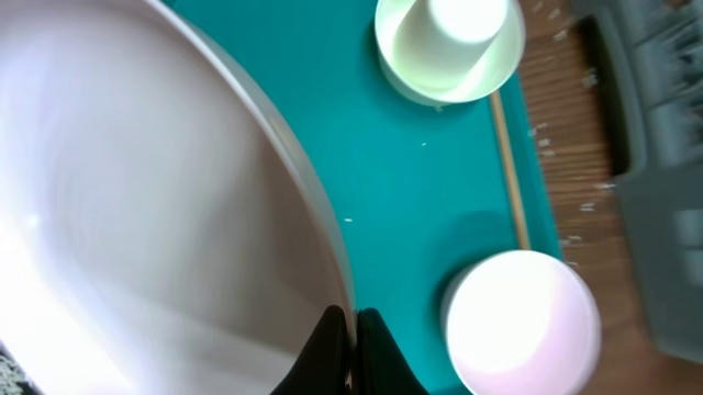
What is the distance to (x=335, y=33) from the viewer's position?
1.035ft

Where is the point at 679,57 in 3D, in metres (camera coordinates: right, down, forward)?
(0.247, -0.107, 0.267)

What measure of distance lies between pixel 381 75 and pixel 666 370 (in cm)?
37.6

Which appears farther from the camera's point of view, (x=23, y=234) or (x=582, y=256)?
(x=582, y=256)

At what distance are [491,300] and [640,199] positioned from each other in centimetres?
16.1

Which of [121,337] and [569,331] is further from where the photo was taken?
[569,331]

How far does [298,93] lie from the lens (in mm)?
308

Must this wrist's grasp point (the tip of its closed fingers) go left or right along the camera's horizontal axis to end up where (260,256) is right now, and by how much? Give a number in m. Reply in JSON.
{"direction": "left", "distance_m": 0.026}

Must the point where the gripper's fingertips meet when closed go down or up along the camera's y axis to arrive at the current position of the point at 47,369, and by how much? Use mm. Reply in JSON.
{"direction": "down", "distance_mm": 25}

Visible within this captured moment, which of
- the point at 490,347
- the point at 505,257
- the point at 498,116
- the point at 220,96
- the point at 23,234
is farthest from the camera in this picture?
the point at 498,116

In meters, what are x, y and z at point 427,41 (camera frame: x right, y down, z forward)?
(0.053, -0.111, 0.250)

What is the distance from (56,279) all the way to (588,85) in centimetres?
41.9

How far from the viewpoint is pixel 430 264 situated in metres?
0.308

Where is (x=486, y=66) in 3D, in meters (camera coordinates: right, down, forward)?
(0.103, -0.103, 0.275)

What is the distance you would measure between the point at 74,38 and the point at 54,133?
0.103 feet

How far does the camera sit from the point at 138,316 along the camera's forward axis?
0.401 feet

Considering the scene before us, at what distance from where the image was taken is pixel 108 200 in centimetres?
11.4

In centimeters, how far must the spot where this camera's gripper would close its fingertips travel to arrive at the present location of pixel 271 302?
2.7

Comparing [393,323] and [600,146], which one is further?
[600,146]

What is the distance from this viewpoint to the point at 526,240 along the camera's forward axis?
31.7cm

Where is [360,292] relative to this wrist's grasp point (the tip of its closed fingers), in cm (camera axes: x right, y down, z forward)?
(0.8, 4.5, 20.4)

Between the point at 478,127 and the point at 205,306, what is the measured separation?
0.921ft

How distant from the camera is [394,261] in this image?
30.5 centimetres

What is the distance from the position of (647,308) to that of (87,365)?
0.418 meters

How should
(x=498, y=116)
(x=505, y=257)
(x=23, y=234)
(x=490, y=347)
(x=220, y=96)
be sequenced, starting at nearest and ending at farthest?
(x=220, y=96)
(x=23, y=234)
(x=505, y=257)
(x=490, y=347)
(x=498, y=116)

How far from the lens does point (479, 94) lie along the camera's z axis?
27.5 centimetres

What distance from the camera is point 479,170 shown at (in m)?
0.320
